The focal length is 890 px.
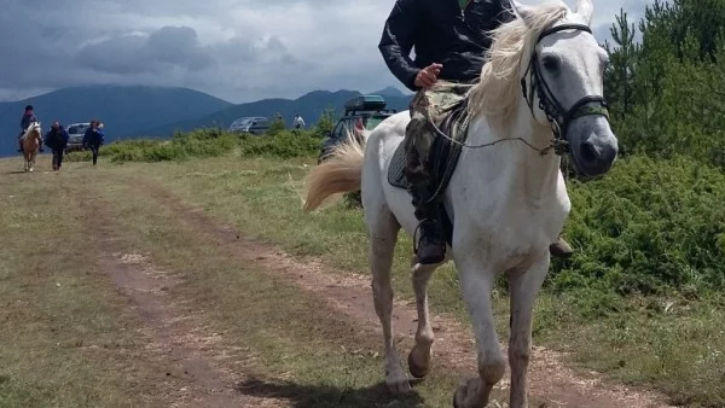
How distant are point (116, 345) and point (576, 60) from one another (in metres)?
4.70

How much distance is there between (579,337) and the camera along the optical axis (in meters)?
6.74

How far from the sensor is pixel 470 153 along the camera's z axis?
15.1 feet

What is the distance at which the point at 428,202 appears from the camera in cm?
490

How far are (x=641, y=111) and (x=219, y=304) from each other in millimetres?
7085

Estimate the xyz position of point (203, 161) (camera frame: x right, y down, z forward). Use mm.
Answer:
(-5040, -1361, 28250)

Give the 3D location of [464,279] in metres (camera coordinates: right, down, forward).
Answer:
(0.52, 0.38, 4.52)

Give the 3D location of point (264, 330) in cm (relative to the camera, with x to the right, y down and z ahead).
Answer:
(-83, 106, 746)

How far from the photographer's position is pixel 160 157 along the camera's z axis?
29.9m

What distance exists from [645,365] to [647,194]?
3647 millimetres

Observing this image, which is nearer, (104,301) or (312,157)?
(104,301)

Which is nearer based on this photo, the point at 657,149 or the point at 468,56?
the point at 468,56

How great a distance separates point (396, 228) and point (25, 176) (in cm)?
2072

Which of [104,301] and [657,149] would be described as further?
[657,149]

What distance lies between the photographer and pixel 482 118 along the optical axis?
15.1ft

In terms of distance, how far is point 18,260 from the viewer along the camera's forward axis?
11219 millimetres

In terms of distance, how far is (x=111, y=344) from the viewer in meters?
7.09

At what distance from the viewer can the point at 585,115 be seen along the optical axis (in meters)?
3.63

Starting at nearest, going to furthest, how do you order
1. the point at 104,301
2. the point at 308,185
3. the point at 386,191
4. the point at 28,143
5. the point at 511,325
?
the point at 511,325 < the point at 386,191 < the point at 308,185 < the point at 104,301 < the point at 28,143

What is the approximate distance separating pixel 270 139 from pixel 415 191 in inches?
1010

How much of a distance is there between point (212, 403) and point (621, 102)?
1064 centimetres

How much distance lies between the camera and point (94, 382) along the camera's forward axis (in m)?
5.97

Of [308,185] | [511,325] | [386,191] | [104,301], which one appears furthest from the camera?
[104,301]
